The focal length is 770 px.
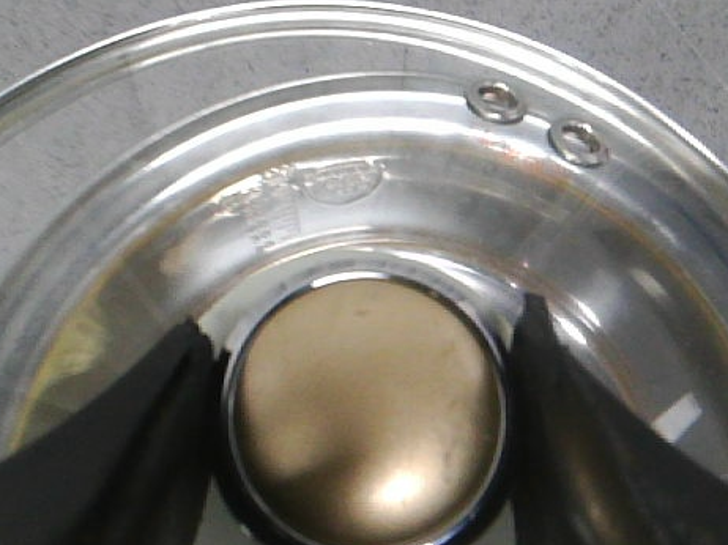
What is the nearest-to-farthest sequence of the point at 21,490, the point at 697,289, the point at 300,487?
the point at 21,490
the point at 300,487
the point at 697,289

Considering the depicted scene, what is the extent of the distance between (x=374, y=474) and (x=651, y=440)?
0.117ft

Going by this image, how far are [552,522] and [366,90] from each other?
10.4cm

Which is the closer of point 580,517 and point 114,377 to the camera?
point 580,517

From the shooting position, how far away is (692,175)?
0.530ft

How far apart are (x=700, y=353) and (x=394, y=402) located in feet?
0.288

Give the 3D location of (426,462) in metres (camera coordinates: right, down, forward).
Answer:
(0.008, 0.025, 0.105)

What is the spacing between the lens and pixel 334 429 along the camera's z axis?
10.6cm

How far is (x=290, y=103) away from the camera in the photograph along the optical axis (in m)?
0.170

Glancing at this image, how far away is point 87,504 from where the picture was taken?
0.073 m

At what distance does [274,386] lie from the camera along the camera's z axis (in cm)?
10.9

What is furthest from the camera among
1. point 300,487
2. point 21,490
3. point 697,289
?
point 697,289

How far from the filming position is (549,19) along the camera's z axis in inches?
16.47

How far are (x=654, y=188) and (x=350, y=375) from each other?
9.0 cm

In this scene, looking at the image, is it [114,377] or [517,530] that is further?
[114,377]

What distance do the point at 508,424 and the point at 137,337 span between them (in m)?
0.093

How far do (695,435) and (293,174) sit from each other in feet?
0.337

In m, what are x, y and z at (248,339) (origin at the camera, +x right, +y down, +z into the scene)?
(-0.016, 0.009, 0.111)

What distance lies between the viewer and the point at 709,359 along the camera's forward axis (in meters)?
0.164

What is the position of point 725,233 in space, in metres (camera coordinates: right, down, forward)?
(0.076, -0.008, 0.161)

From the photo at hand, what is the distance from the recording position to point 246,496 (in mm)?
105

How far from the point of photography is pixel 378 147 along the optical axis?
169 millimetres

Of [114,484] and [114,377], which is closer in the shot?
[114,484]
